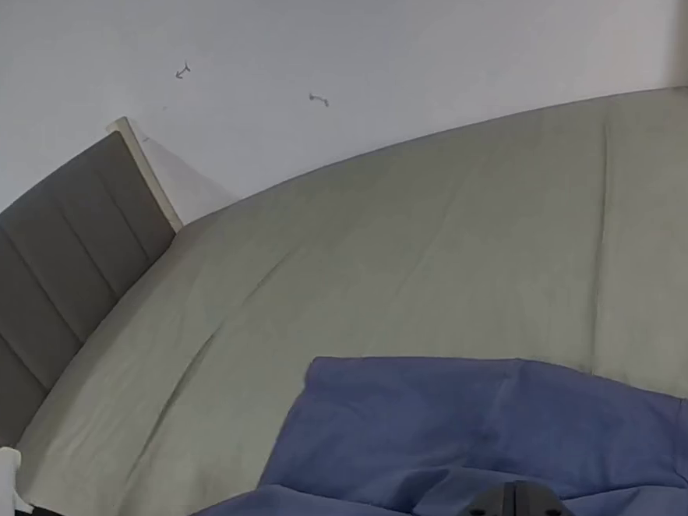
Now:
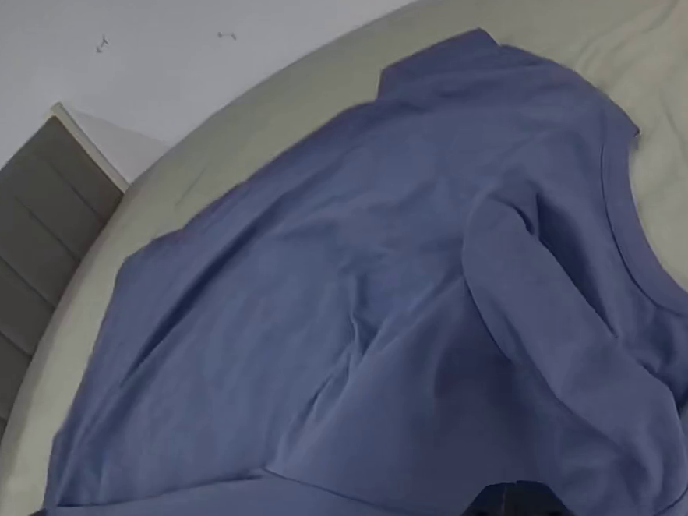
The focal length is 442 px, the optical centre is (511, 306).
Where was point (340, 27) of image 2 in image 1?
[441, 122]
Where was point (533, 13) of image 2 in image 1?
[681, 178]
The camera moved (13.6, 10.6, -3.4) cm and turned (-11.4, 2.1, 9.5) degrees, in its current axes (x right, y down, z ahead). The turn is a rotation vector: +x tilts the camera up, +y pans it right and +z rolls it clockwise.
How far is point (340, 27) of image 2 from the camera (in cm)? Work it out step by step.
In image 1: (441, 122)
Lens distortion: too large to triangulate
Estimated depth: about 89.2 cm
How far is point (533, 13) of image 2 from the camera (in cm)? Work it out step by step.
In image 1: (681, 178)
Lens distortion: too large to triangulate
Estimated depth: about 53.8 cm
